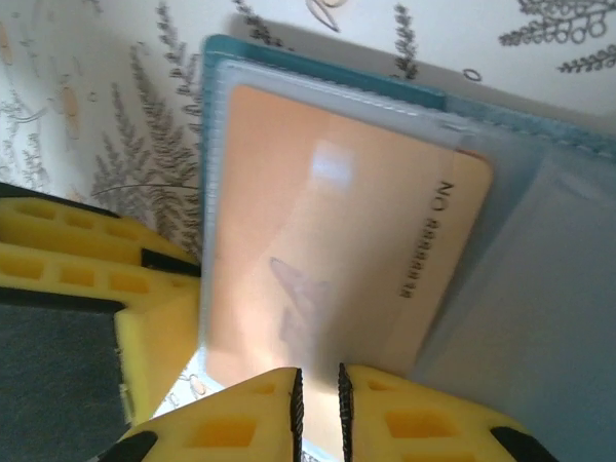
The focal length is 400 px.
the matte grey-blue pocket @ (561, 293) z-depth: 6.5 centimeters.
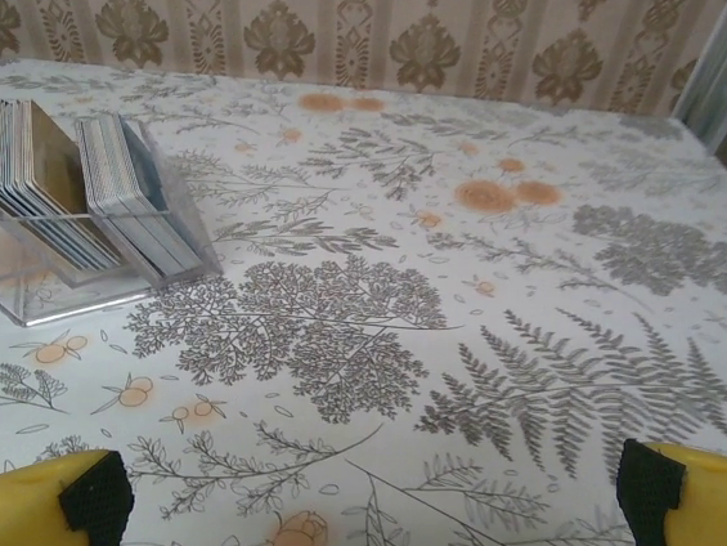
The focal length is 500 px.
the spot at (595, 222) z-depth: 33.6 centimeters.
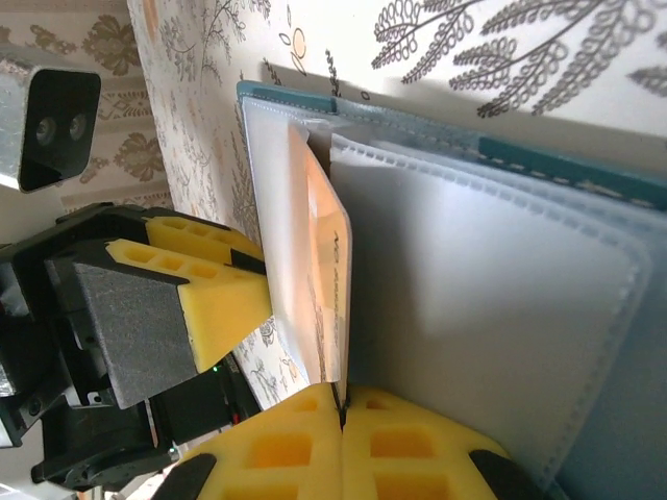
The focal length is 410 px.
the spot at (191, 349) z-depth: 14.2 centimeters.
